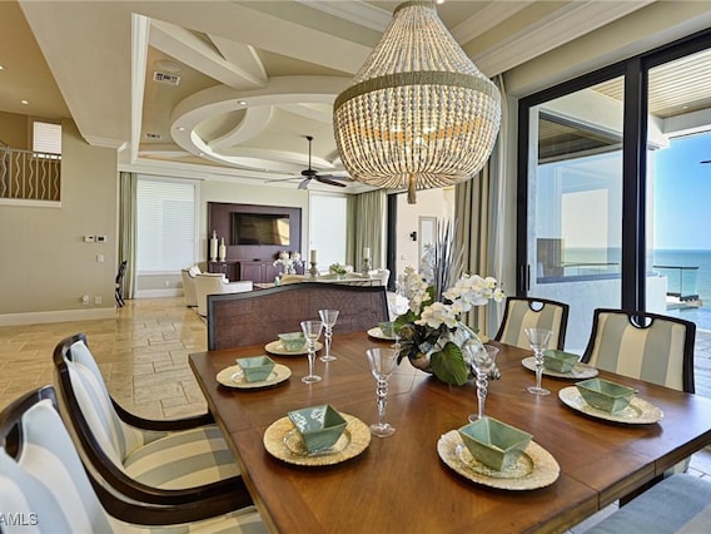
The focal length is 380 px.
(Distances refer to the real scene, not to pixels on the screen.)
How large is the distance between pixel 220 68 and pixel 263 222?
6092 mm

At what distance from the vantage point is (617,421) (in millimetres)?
1160

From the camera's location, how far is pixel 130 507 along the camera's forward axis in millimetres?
997

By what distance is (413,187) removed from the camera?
204 cm

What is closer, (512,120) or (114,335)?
(512,120)

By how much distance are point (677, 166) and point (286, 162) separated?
283 inches

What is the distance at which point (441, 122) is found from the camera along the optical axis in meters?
1.66

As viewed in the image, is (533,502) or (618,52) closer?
(533,502)

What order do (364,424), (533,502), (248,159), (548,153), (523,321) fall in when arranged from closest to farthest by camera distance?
1. (533,502)
2. (364,424)
3. (523,321)
4. (548,153)
5. (248,159)

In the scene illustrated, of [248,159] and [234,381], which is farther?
[248,159]

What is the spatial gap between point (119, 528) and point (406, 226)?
9.93m

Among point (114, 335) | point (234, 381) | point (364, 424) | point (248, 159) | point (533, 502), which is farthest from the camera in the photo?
point (248, 159)

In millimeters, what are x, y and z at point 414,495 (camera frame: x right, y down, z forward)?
(129, 496, 829)

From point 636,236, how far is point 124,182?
349 inches

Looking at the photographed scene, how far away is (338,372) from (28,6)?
3044 mm

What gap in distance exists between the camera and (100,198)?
20.2 feet

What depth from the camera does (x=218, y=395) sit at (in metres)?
1.37

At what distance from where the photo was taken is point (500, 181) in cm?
338

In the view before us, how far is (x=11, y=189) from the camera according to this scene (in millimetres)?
5891

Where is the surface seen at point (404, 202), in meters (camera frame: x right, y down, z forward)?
(1.32, -1.73, 10.20)

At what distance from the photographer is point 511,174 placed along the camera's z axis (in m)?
3.48

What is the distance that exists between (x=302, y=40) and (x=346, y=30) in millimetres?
330

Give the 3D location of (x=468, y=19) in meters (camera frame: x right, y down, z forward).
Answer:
(0.88, -1.93, 2.98)
